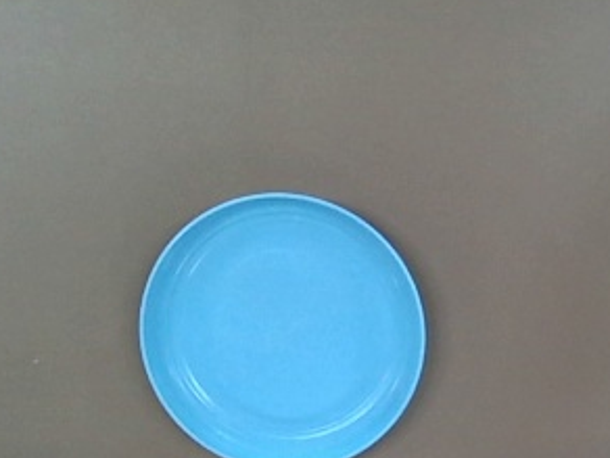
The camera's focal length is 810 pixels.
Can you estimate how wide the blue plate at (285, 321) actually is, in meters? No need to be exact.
My estimate is 0.20 meters.
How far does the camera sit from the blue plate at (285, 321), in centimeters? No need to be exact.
Somewhere near 58 centimeters.
